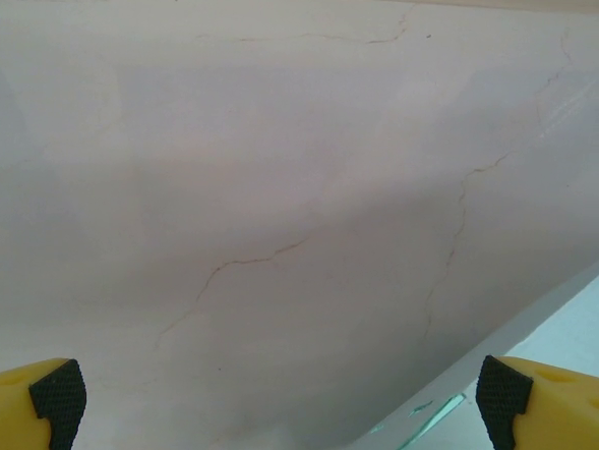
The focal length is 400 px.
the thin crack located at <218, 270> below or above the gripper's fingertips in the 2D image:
Above.
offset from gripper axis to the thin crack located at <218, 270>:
Left by 4.1 cm / down by 7.2 cm.
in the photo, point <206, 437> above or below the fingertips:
Below.
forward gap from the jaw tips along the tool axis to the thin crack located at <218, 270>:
16.5 cm.
